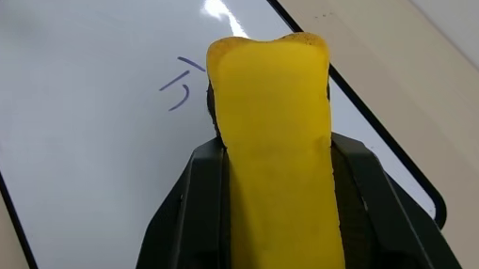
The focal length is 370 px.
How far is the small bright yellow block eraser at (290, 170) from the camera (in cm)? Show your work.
True size: about 2.3 cm
Edge pixels: (229, 175), (331, 167)
Apparent size = sqrt((331 - 229)^2 + (175 - 167)^2) = 102 px
Depth = focal length * true size / apparent size = 370 * 2.3 / 102 = 8.3 cm
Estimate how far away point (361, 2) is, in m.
0.24
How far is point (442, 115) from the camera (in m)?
0.22
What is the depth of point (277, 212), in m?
0.08
